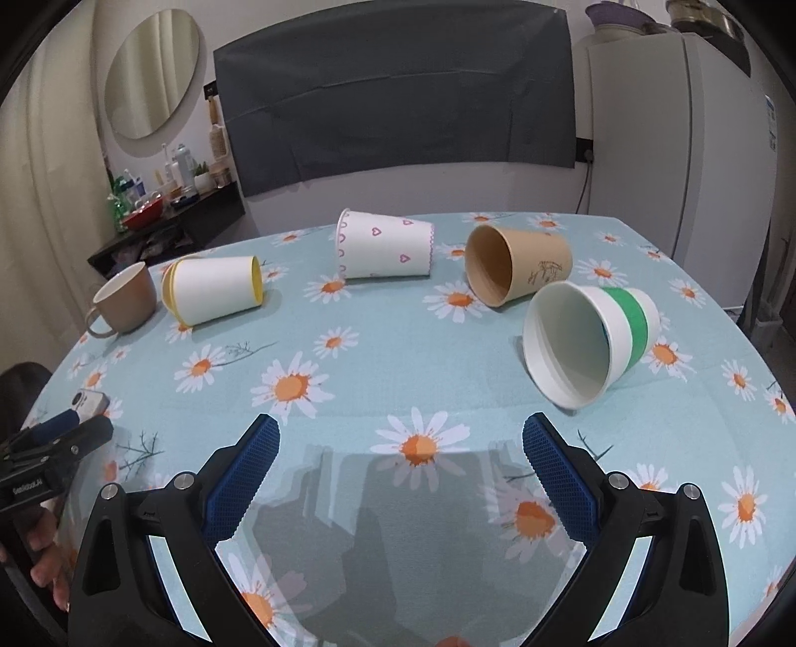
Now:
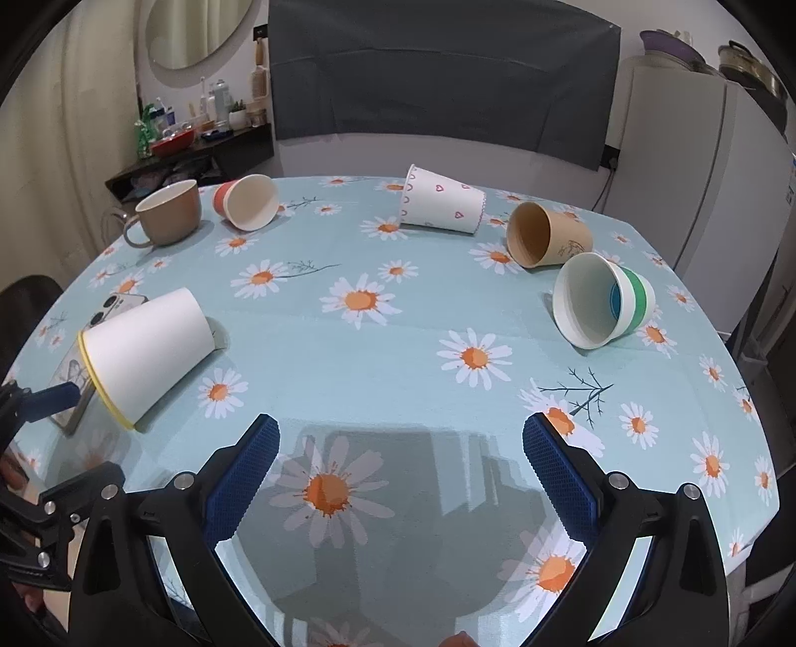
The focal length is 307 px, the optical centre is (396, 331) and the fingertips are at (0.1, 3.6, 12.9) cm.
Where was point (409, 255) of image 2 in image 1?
[351, 318]
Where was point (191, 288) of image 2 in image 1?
[141, 383]
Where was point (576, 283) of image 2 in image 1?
[551, 322]
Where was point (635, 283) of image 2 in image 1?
[625, 305]
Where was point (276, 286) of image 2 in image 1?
[212, 377]
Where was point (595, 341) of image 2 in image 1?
[587, 395]
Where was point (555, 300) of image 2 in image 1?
[527, 347]
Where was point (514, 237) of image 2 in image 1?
[475, 270]
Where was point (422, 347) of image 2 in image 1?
[354, 442]
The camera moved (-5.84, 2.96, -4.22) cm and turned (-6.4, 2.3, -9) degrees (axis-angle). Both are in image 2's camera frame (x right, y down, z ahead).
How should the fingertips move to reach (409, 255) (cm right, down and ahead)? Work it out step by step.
Match in image 1: (351, 318)
Lens distortion: small
Without the rotation = (351, 318) rotated by (6.4, -2.3, 9) degrees = (343, 275)
Disparity in x = 343 − 409 = -66 px
Pixels from centre = 343 − 396 = -53 px
Depth = (focal length × move right − pixels from centre × move ahead) / disparity = (307 × (-5.84) − (-53) × (-4.22)) / (-66) = (-1792.88 − 223.66) / (-66) = -2016.54 / (-66) = 30.6 cm
Right of the camera ≈ 1.2 cm
Down from the camera ≈ -7.8 cm
From the fingertips = (right, down, depth) − fingertips = (1.2, -7.8, 30.6) − (0.1, 3.6, 12.9) = (1.1, -11.4, 17.7) cm
Would closing now pinch that exact spot? no
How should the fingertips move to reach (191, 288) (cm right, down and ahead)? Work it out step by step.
Match in image 1: (141, 383)
Lens distortion: too large to triangulate
Depth by eye ≈ 26.0 cm
Right of the camera ≈ -21.0 cm
Down from the camera ≈ -4.4 cm
From the fingertips = (right, down, depth) − fingertips = (-21.0, -4.4, 26.0) − (0.1, 3.6, 12.9) = (-21.1, -8.0, 13.1) cm
Would closing now pinch that exact spot? no
